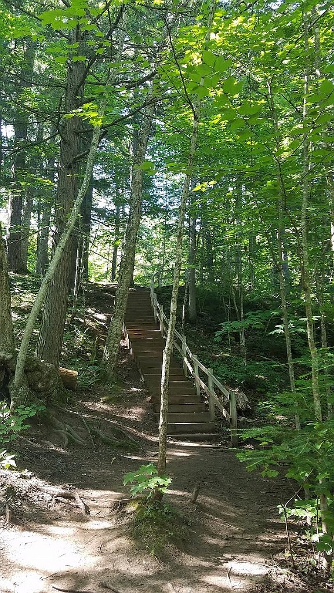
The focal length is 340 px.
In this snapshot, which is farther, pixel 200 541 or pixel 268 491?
pixel 268 491

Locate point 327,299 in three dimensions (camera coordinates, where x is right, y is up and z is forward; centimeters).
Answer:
(369, -6, 792)

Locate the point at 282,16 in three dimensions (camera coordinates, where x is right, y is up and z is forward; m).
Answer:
(1.29, 3.14, 3.86)

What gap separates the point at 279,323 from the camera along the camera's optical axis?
13188mm

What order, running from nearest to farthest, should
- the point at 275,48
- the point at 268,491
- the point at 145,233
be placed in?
the point at 275,48 → the point at 268,491 → the point at 145,233

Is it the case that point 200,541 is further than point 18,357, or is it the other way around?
point 18,357

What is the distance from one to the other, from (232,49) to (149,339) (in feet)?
30.7

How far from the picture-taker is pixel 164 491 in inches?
124

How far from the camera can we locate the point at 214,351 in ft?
41.9

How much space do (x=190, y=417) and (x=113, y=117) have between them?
23.8 ft

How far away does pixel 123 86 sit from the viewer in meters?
6.33

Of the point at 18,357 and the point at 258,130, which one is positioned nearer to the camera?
the point at 18,357

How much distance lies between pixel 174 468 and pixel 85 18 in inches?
248

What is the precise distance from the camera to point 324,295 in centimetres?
641

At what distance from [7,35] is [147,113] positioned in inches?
162

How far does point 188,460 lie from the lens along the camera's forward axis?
610 centimetres

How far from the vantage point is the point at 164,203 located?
678 inches

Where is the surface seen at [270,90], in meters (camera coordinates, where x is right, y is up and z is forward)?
(1.18, 2.36, 3.93)

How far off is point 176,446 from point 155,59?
24.4 feet

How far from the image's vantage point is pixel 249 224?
545 centimetres

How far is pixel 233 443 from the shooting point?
24.4ft

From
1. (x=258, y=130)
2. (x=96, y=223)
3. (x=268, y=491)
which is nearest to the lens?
(x=268, y=491)

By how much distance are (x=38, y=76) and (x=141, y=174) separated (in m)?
4.92
